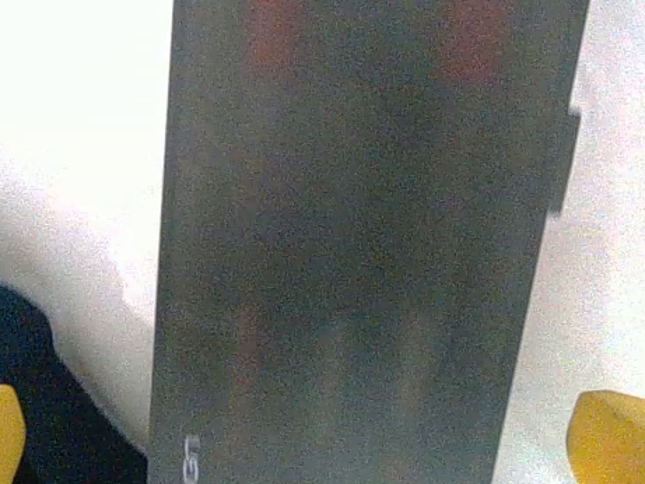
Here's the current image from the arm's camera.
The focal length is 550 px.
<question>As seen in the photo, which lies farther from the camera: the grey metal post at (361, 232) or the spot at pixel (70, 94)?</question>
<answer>The spot at pixel (70, 94), I'd say.</answer>
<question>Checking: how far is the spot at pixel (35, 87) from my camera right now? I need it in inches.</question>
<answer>It's about 4.9 in away.</answer>
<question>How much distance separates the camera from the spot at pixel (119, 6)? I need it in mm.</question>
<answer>I'd say 119 mm.</answer>
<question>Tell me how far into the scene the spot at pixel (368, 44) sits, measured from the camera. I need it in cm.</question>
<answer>About 8.9 cm.</answer>
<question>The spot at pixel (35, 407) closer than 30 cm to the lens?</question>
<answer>Yes.</answer>
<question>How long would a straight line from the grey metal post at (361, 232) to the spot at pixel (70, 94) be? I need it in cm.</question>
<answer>About 8.0 cm apart.</answer>
